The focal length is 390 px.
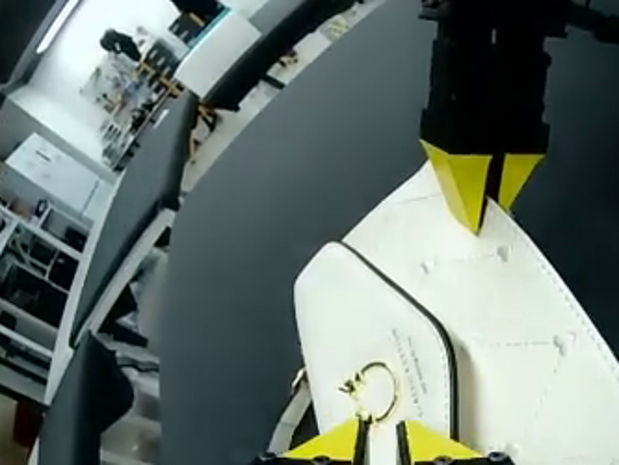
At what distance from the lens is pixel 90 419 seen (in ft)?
2.570

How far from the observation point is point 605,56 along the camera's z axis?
0.714ft

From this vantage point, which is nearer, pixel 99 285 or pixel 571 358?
pixel 571 358

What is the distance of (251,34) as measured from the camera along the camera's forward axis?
1343 mm

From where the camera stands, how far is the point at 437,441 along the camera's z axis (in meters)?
0.090

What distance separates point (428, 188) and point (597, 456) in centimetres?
14.7

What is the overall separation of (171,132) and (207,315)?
1341 mm

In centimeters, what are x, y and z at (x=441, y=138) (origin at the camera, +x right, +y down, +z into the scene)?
(5.0, -3.8, 14.6)

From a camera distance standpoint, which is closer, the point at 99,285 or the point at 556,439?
the point at 556,439

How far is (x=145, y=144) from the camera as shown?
227.5cm

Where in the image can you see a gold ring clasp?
[376, 391]

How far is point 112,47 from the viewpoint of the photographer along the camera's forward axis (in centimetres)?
416.1

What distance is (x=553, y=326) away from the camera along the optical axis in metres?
0.112

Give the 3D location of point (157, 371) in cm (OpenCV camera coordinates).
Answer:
(-51.0, 42.5, 115.5)

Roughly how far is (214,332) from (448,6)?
1.201ft

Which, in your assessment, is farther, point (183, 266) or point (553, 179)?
point (183, 266)

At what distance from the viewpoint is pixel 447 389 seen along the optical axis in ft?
0.405

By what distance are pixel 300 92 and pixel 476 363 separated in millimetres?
563
